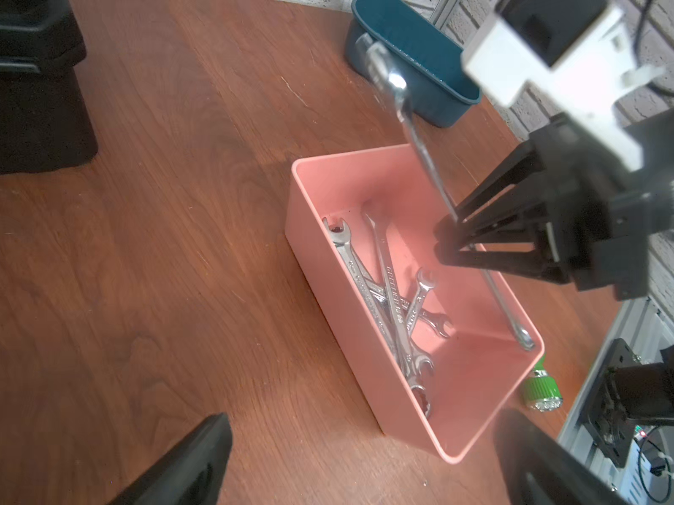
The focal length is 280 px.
### In 3D, how far are the fingertips from the pink storage box near (483, 364)?
about 0.228 m

